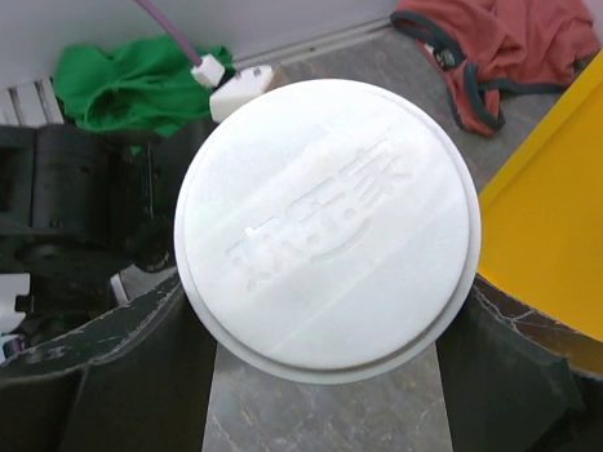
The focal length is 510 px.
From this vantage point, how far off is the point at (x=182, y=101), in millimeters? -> 579 mm, roughly.
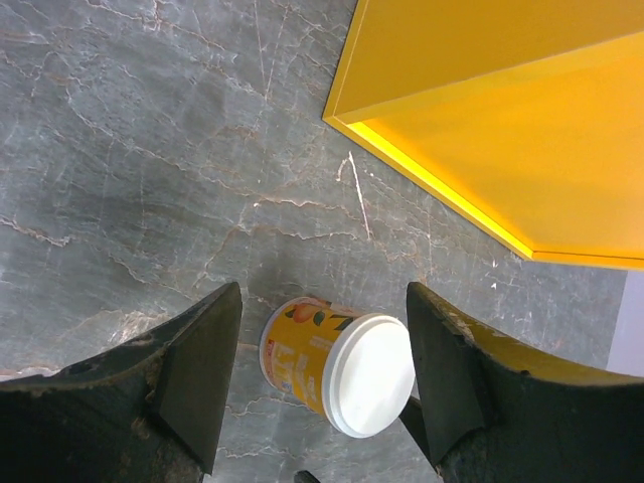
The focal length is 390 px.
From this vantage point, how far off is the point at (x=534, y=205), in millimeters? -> 332 mm, roughly.
